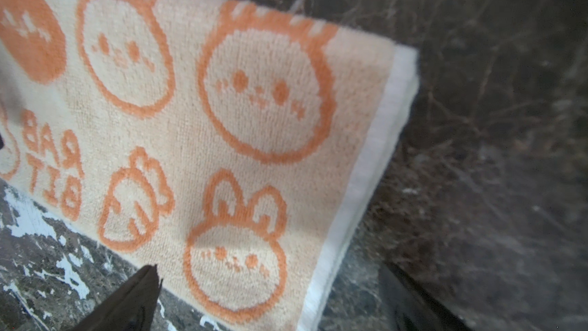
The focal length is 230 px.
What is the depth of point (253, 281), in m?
0.10
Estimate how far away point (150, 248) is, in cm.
11.6
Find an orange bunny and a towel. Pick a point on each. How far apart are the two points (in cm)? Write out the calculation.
Orange bunny: at (234, 257), depth ≈ 10.1 cm
Towel: at (199, 120), depth ≈ 8.8 cm
Gap in the image plane ≈ 5.6 cm
Depth gap = 10.1 − 8.8 = 1.3 cm
Total distance = √(gap in the image plane² + depth gap²) = √(5.6² + 1.3²) = 5.7 cm
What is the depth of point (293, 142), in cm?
7.7
